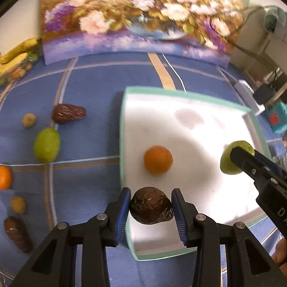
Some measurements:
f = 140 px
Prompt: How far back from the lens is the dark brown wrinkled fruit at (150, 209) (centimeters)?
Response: ~9.5 centimeters

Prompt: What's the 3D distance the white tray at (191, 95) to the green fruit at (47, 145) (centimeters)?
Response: ~23.6 centimeters

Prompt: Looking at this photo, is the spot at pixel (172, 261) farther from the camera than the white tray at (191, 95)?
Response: no

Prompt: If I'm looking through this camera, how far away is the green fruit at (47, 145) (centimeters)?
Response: ~14.0 centimeters

